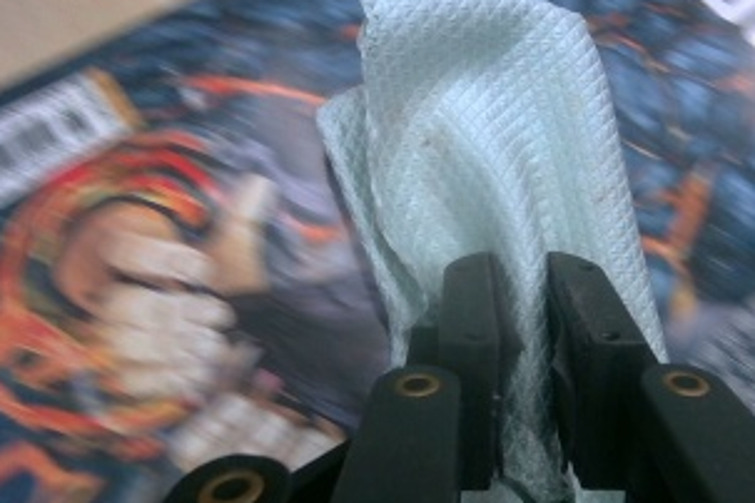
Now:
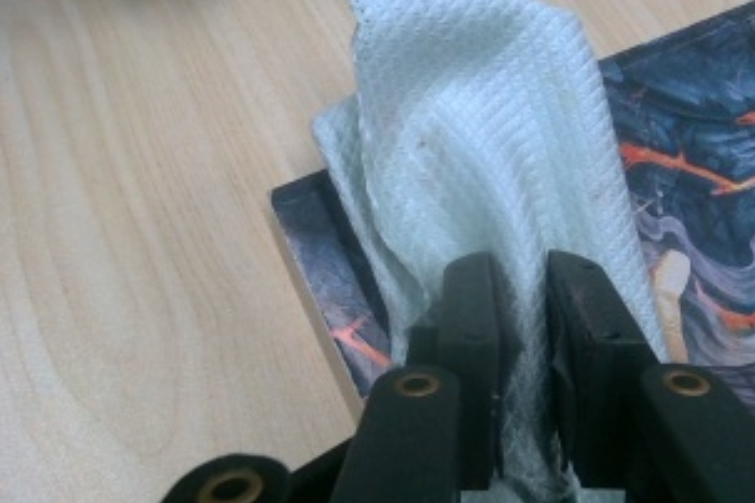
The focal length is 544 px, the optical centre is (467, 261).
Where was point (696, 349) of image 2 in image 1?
[274, 271]
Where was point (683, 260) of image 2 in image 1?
[268, 185]
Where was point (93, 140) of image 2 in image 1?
out of view
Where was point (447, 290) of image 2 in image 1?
on the gripper
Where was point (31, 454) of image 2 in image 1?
out of view
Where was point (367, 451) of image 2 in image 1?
on the gripper
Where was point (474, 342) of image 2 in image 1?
on the gripper
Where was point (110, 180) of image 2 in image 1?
out of view
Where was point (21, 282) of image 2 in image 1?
out of view
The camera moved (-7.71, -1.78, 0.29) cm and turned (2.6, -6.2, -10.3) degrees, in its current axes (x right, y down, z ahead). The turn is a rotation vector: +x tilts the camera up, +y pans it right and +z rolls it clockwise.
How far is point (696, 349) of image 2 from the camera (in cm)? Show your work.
Same point in image 1: (274, 271)
Lens distortion: small
Without the rotation = (274, 271) rotated by (-2.6, 6.2, 10.3) degrees = (337, 266)
Parallax in x = 337 - 696 = -359 px
Pixels from centre = 337 - 467 = -130 px
Depth = (focal length * move right - pixels from centre * move ahead) / parallax = (544 * (-7.71) - (-130) * 0.29) / (-359) = (-4194.24 - (-37.7)) / (-359) = -4156.54 / (-359) = 11.6 cm
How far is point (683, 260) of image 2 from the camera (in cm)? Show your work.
Same point in image 1: (268, 185)
Lens distortion: small
Without the rotation = (268, 185) rotated by (-2.6, 6.2, 10.3) degrees = (347, 184)
Parallax in x = 347 - 683 = -336 px
Pixels from centre = 347 - 467 = -120 px
Depth = (focal length * move right - pixels from centre * move ahead) / parallax = (544 * (-7.71) - (-120) * 0.29) / (-336) = (-4194.24 - (-34.8)) / (-336) = -4159.44 / (-336) = 12.4 cm
